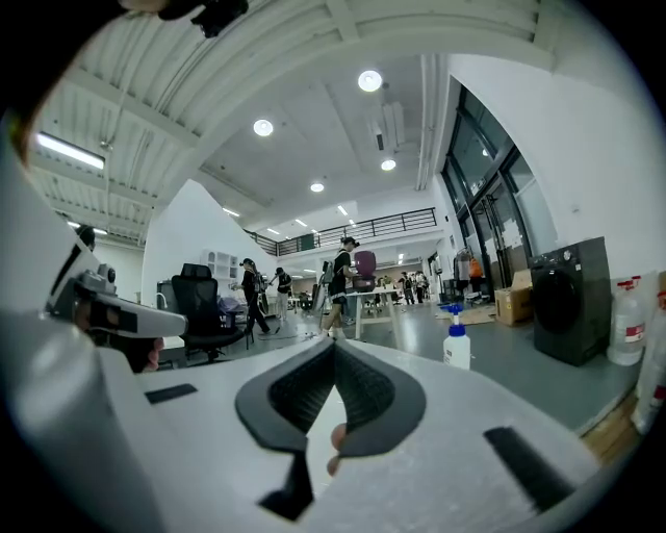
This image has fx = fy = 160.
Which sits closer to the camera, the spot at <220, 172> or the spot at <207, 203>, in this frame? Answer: Should be the spot at <207, 203>.
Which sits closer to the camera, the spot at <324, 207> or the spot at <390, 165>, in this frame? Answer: Should be the spot at <390, 165>.
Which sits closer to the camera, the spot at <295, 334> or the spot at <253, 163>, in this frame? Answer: Should be the spot at <295, 334>.
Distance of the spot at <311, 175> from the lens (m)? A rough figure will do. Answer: 6.2m.
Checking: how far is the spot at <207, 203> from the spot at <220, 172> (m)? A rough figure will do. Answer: Roughly 3.1m in a straight line.
